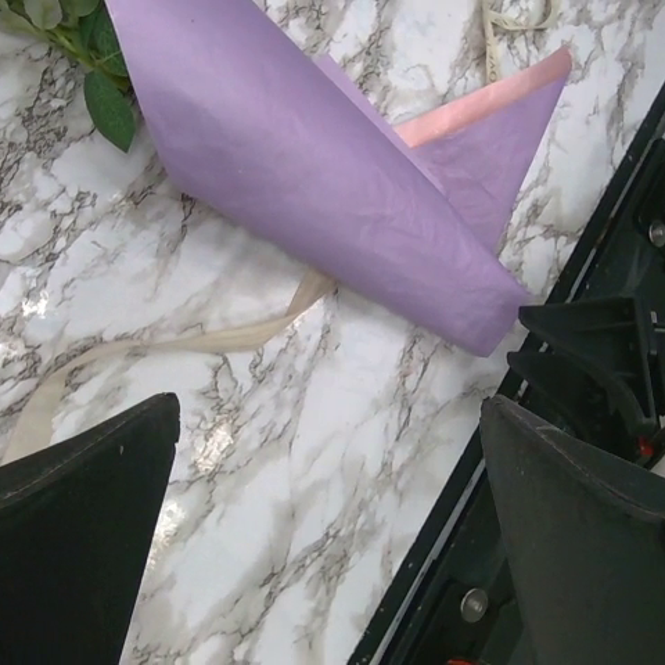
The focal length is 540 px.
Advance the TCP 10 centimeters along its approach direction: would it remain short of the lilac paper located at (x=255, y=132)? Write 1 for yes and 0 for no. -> 1
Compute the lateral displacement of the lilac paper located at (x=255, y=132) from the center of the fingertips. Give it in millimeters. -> Left 45 millimeters
